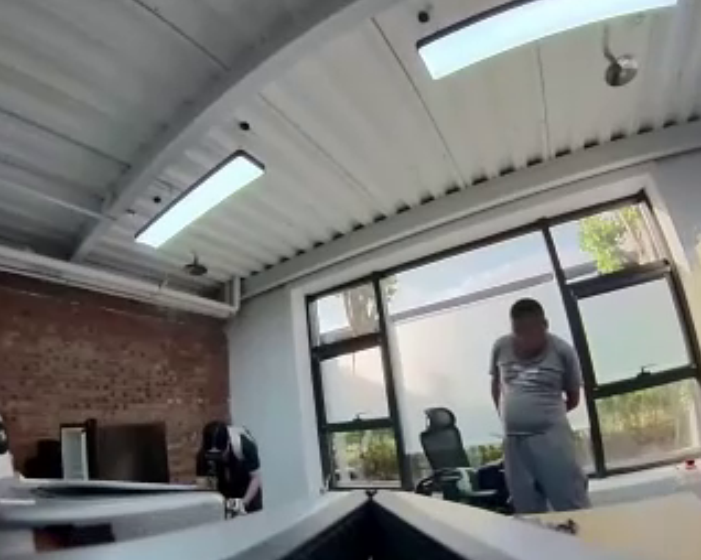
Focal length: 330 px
Operator: From this vantage point, how far off is point <631, 184>? Roughly is fine.
Robot: Around 2.1 metres.
Operator: Is point <67, 393> more than 1.1 metres from where the picture was taken?
Robot: Yes.
Operator: What depth does the camera see point <419, 292> at? Roughly is fine.
Robot: Around 3.1 metres.
Operator: How far from point <616, 371> is point <419, 292>? Roughly is fine.
Robot: Around 1.8 metres.
Operator: Give me the depth of point <162, 444>. Roughly is fine.
Robot: Around 1.3 metres.
